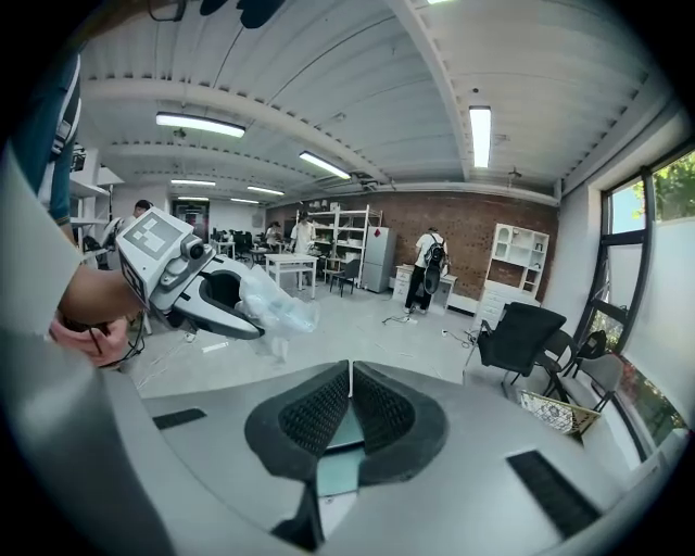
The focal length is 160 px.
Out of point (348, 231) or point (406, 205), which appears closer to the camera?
point (406, 205)

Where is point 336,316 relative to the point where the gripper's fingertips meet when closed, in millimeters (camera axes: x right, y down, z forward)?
(-203, 573, 2673)

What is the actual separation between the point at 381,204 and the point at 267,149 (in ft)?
10.642

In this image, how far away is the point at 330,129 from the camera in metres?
2.226

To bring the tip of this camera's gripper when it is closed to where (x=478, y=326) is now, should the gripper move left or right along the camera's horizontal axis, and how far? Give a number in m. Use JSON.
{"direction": "right", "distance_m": 2.519}

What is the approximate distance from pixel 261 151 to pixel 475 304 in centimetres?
607.4

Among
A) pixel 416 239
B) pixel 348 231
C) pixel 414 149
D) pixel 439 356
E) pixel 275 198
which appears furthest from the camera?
pixel 275 198

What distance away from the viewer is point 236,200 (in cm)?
585.2

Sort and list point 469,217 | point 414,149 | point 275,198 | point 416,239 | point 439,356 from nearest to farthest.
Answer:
point 439,356 < point 414,149 < point 469,217 < point 416,239 < point 275,198

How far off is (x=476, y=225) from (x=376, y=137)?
109.02 inches

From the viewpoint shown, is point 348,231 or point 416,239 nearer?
point 416,239

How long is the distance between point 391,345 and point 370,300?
161.3 centimetres

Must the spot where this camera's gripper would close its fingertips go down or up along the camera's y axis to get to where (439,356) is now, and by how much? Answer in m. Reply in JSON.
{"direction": "down", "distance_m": 0.949}

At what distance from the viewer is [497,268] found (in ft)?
9.178

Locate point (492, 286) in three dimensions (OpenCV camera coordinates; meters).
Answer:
(2.854, 0.118, 2.644)

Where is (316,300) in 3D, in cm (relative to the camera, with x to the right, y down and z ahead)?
(-65.4, 41.5, 333.1)

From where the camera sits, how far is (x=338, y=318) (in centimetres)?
269.6

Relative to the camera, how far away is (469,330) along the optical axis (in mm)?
2589

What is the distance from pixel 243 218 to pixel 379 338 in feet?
24.204

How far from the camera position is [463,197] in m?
3.085

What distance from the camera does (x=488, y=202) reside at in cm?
276.5

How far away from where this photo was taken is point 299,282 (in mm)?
3697

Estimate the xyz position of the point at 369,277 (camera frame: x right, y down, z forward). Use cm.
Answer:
(55.7, -7.0, 424.2)

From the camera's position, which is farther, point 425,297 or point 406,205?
point 406,205

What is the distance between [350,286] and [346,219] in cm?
210.8

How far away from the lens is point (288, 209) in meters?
6.598

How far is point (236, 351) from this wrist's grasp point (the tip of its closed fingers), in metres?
2.145
